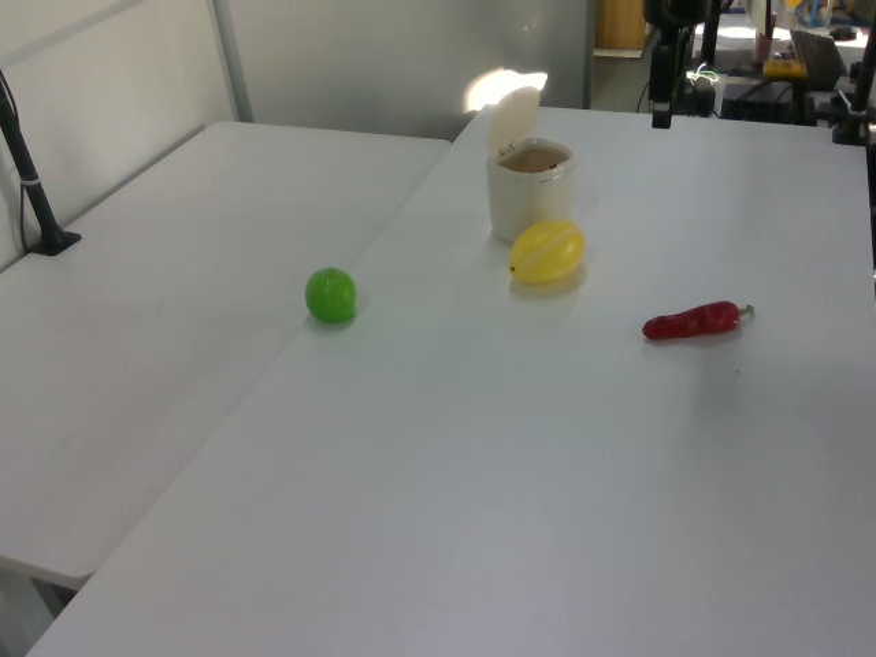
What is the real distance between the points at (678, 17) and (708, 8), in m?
0.039
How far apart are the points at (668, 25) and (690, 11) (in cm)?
2.6
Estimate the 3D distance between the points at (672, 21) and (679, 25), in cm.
0.9
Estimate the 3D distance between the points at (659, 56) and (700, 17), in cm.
6.3
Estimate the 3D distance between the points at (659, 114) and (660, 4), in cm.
12.2
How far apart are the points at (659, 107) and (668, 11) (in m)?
0.106
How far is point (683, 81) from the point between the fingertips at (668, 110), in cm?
4.9
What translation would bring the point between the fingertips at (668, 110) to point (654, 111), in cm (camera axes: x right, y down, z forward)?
-2.8, 1.3, -4.4
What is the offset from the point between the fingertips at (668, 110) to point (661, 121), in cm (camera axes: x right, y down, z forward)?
-2.1, 2.5, -4.5
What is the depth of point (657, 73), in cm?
93.7
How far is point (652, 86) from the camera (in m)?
0.947
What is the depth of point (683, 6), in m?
0.916
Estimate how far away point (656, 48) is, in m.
0.926
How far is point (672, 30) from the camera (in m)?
0.934
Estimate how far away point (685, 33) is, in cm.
97.2
